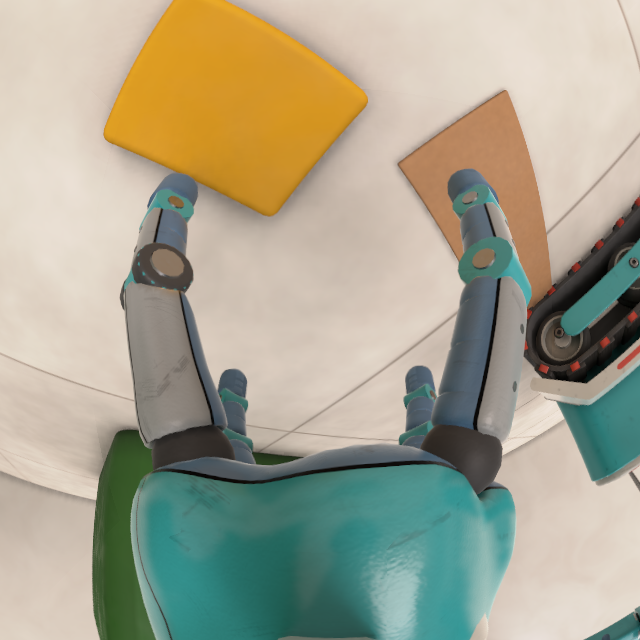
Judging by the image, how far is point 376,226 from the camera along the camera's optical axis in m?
0.18

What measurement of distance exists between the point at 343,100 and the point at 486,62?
3.83 inches

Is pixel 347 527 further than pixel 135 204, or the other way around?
pixel 135 204

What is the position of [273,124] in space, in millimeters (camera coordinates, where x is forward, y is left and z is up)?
(106, 20, 84)

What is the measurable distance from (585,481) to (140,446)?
215.9cm

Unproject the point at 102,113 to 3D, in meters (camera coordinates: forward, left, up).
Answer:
(0.094, 0.109, 0.104)

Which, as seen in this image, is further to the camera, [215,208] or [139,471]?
[139,471]

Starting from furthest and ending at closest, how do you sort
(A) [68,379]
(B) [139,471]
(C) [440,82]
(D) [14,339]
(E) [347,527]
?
(B) [139,471], (A) [68,379], (D) [14,339], (C) [440,82], (E) [347,527]

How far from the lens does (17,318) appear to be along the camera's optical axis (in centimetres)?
16.6

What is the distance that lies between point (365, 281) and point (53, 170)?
224 millimetres

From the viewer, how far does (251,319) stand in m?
0.23

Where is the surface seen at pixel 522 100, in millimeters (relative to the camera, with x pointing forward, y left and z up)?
(118, -127, 138)

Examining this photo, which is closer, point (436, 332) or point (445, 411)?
point (445, 411)

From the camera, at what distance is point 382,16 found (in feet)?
0.28

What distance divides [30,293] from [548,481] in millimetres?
2275

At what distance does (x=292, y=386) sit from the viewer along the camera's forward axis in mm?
311

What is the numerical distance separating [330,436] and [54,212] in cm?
45.8

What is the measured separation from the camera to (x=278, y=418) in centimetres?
36.9

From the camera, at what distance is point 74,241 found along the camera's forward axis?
140 mm

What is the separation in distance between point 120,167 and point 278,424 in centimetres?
35.1

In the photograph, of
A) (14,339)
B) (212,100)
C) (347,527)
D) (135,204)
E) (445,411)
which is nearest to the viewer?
(347,527)

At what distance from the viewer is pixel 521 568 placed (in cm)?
111.8

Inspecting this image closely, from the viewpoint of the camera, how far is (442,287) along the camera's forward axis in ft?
0.77
